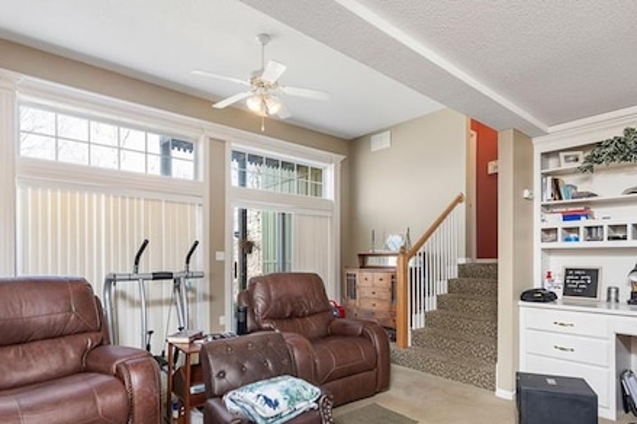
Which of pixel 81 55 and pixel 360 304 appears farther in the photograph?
pixel 360 304

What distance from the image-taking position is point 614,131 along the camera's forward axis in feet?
10.6

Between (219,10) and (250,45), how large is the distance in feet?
1.65

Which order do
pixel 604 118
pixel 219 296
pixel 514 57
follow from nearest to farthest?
pixel 514 57
pixel 604 118
pixel 219 296

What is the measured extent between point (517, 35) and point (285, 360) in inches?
93.1

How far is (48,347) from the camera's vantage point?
2.51 meters

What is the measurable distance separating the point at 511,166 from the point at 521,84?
35.2 inches

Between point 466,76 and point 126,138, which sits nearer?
point 466,76

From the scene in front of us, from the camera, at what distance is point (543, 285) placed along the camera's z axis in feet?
11.8

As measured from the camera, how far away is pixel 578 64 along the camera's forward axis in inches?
97.1

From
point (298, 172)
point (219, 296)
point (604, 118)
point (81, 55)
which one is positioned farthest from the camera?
point (298, 172)

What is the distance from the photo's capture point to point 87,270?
3826 mm

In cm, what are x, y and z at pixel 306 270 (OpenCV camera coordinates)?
(-16, 88, 560)

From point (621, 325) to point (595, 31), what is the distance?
6.90 feet

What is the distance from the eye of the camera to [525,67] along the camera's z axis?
2.53 meters

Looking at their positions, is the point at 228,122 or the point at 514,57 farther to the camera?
the point at 228,122

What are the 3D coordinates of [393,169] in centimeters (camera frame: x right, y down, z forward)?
(115, -63, 580)

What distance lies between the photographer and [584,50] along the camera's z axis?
2.30 meters

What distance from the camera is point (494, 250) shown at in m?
5.37

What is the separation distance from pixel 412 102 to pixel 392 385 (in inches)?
131

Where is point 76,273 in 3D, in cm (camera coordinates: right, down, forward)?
(-233, 61, 375)

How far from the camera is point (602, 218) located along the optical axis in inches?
129

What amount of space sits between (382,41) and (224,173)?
313cm
